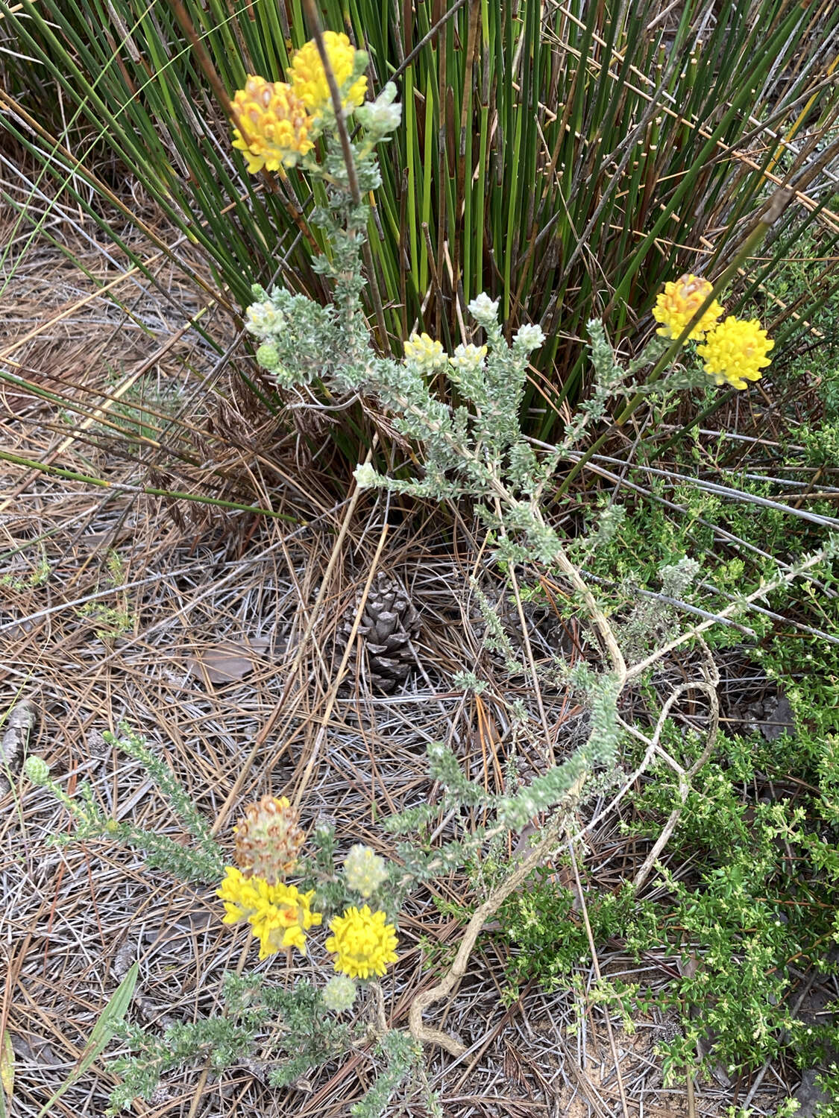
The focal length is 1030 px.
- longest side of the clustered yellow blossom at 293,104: 64mm
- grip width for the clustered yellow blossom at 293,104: 37mm
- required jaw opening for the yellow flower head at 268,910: 44mm
